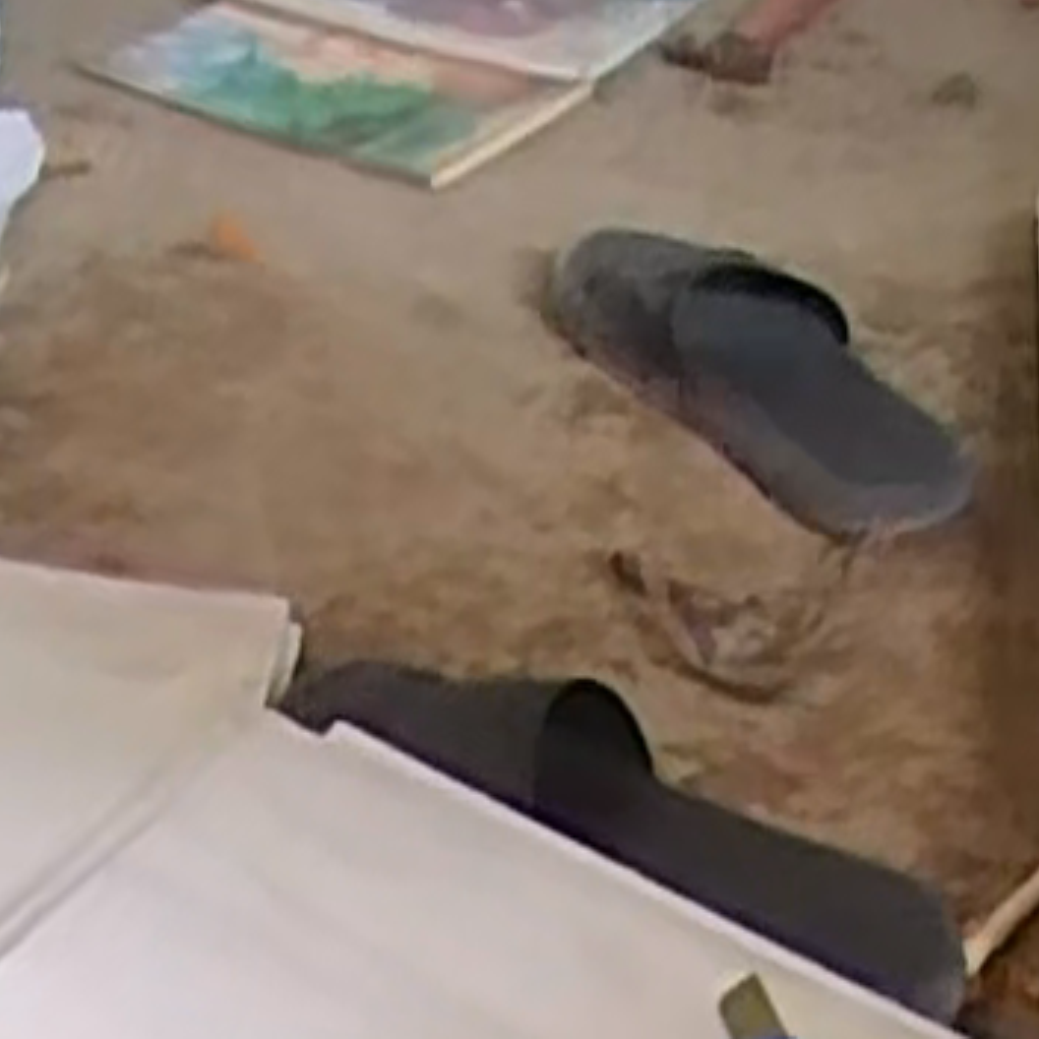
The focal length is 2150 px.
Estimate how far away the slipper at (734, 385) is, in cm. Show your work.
Edges: (588, 232), (955, 515)
Real size parallel to the image plane ≈ 24.3 cm
Size in pixels = √((955 − 588)² + (515 − 232)²) = 463 px
Depth = focal length × real size / size in pixels = 2150 × 24.3 / 463 = 112.8 cm
